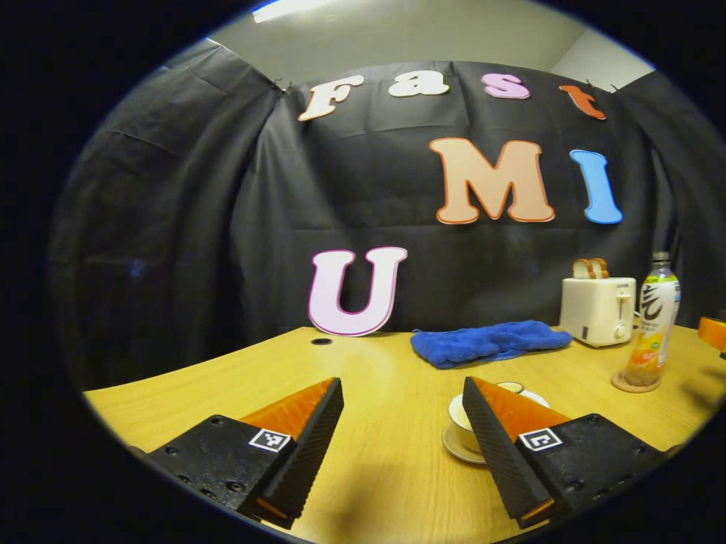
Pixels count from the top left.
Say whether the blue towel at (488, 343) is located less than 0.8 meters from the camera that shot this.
yes

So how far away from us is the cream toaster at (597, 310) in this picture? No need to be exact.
0.30 meters

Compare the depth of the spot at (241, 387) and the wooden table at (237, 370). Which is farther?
the wooden table at (237, 370)

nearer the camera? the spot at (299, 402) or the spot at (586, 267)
the spot at (299, 402)

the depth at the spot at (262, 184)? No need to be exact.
0.73 meters

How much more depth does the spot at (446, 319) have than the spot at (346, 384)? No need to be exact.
0.32 meters

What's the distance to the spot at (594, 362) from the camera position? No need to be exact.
0.24 meters

